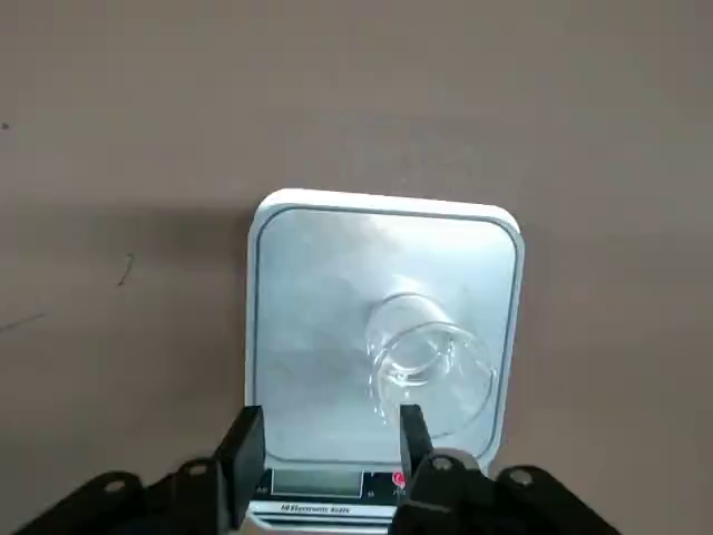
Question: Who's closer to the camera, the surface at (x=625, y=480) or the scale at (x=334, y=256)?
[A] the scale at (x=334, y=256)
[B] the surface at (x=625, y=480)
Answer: A

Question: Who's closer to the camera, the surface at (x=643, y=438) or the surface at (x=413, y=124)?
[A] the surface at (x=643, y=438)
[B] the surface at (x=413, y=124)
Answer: B

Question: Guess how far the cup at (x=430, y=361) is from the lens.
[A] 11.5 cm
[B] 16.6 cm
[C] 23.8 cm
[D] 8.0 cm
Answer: C

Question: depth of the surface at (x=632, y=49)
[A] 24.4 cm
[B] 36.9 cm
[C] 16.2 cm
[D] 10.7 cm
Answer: A

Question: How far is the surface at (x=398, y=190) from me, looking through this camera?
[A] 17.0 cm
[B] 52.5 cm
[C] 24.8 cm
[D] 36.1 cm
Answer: C

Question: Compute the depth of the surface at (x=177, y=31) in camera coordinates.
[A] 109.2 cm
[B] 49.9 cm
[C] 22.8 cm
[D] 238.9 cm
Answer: C

